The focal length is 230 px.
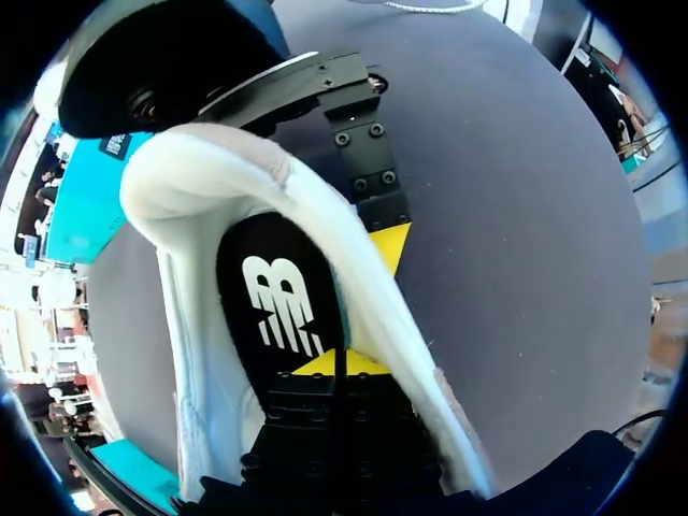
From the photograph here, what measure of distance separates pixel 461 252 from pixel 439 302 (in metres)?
0.04

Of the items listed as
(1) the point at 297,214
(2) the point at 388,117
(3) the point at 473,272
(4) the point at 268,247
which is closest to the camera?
(1) the point at 297,214

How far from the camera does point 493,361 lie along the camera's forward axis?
0.11 meters

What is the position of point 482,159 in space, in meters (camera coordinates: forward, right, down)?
(0.129, 0.102, -0.075)

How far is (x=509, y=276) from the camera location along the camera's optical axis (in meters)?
0.12

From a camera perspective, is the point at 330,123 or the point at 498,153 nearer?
the point at 330,123

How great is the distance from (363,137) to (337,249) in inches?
1.96

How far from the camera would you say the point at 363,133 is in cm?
7.8

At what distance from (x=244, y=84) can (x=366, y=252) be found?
81 millimetres

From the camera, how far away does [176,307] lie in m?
0.07

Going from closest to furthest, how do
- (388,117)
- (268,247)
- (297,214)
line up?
(297,214) < (268,247) < (388,117)

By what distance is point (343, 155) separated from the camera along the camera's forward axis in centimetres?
8.2

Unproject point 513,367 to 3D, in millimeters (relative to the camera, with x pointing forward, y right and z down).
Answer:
(109, 116, 70)

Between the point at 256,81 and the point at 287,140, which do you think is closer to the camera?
the point at 256,81

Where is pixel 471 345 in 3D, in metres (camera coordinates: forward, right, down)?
(0.119, 0.081, 0.051)

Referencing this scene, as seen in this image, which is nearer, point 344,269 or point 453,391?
point 344,269

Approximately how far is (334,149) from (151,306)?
0.25 metres

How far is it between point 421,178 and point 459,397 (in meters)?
0.15

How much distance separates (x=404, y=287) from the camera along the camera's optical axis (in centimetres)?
13.3

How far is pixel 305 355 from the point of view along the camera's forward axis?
10.4cm

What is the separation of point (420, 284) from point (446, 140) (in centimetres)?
10.7

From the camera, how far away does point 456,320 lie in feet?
0.41

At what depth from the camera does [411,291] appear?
0.433 feet
